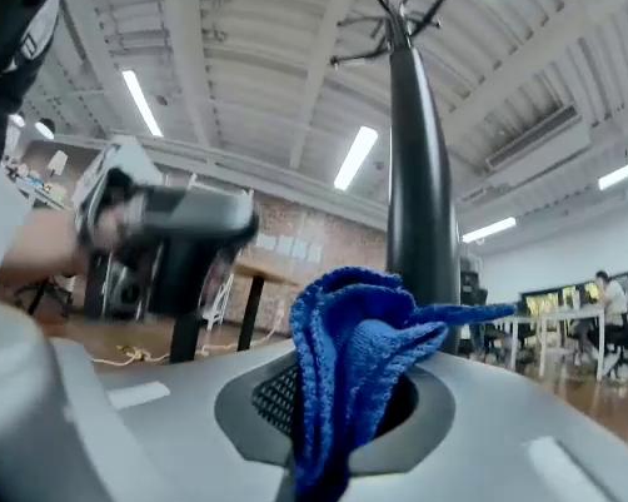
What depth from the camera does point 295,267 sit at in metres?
3.257

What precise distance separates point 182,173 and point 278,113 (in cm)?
225.1

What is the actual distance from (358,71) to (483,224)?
157.40 inches

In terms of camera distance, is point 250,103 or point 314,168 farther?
point 314,168

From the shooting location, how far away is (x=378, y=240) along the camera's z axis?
3.740 metres

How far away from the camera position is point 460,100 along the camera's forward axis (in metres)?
1.419

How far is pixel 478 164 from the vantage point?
6.945 feet

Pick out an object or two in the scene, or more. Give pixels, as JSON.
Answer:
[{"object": "blue cloth", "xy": [349, 357]}, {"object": "pole", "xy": [423, 175]}]

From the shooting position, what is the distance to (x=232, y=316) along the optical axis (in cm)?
292.5

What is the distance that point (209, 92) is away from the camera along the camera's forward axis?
6.959ft

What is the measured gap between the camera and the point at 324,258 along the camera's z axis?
11.186 feet

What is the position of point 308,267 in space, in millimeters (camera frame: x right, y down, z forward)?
(-101, 284, 3307)

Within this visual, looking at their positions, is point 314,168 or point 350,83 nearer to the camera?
point 350,83

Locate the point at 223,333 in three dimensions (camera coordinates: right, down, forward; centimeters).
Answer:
(-117.1, 104.5, 225.6)

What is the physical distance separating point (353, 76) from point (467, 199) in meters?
2.661

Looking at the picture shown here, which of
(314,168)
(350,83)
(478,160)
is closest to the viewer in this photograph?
(350,83)

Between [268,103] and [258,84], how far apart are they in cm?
30.7

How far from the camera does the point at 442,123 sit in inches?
69.66
